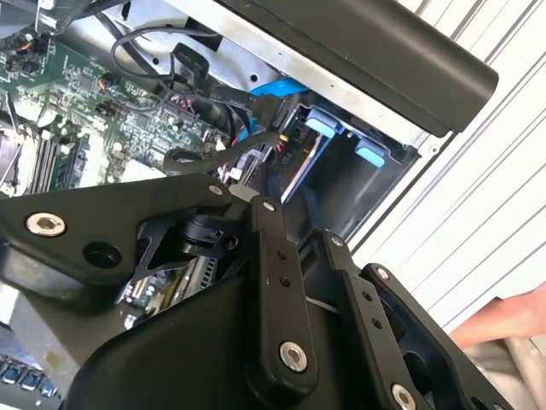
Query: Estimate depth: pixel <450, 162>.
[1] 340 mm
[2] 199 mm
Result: 1
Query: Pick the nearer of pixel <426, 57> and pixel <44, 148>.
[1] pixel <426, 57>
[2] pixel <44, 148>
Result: 1
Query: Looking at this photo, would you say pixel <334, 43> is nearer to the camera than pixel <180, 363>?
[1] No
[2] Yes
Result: 1
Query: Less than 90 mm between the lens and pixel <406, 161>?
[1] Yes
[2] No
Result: 2
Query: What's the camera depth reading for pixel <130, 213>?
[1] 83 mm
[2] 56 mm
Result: 1
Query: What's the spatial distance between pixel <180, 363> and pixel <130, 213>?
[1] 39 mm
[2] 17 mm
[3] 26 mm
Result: 1
